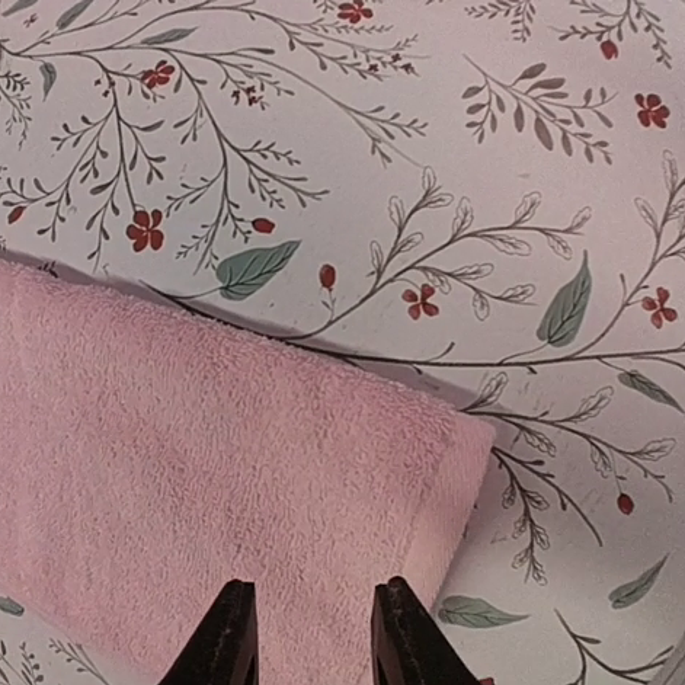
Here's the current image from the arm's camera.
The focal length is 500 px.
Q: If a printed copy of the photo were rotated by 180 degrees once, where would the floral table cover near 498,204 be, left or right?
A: Left.
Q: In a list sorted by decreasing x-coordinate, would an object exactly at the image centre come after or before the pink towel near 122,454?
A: Before.
